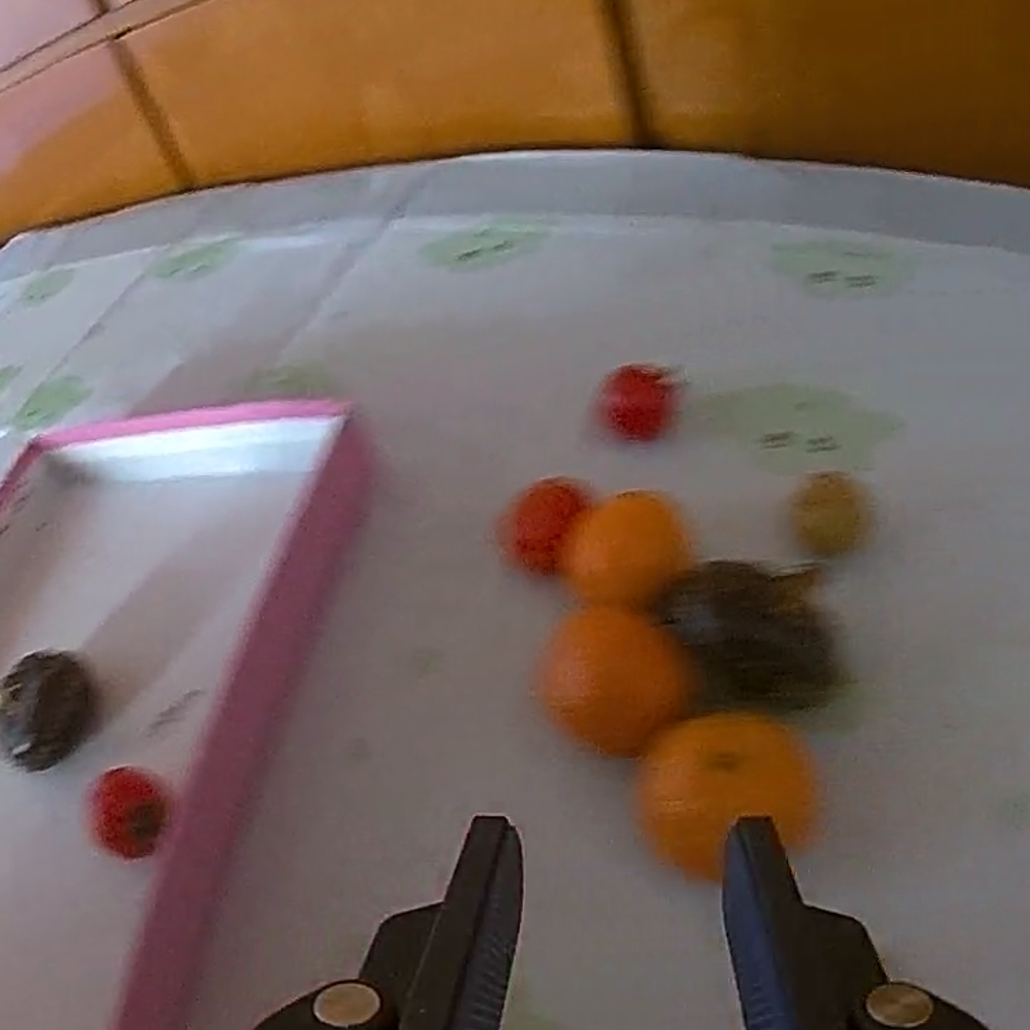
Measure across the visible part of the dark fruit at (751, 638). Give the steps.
Actual size: about 3.6 cm
Edge pixels: (687, 659), (826, 615)
Size in pixels = sqrt((826 - 687)^2 + (659 - 615)^2) = 146 px
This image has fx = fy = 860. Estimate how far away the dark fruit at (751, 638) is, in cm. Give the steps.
Distance = focal length * actual size / size in pixels = 860 * 3.6 / 146 = 21.2 cm
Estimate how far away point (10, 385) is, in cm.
42.5
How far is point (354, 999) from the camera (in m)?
0.08
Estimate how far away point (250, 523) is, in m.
0.30
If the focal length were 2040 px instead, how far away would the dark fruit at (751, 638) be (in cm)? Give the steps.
Distance = focal length * actual size / size in pixels = 2040 * 3.6 / 146 = 50.3 cm
